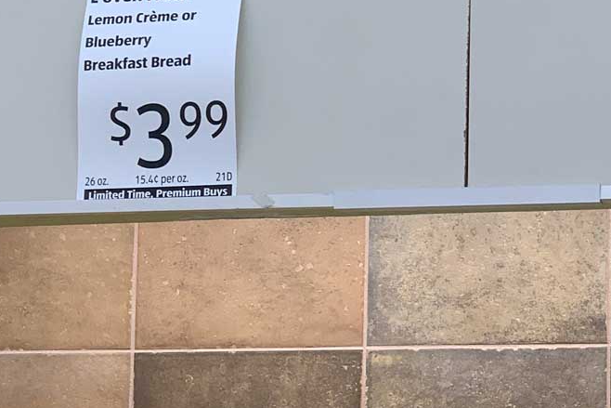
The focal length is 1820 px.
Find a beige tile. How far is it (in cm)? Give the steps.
Pixel: (487, 278)
Opposite edges: (371, 282), (604, 275)
Size in pixels = sqrt((604 - 371)^2 + (282 - 275)^2) = 233 px
True size: about 30.5 cm
Depth = focal length * true size / size in pixels = 1820 * 30.5 / 233 = 238.2 cm
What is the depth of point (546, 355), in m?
2.365
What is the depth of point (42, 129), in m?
1.406
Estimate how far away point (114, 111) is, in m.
1.388
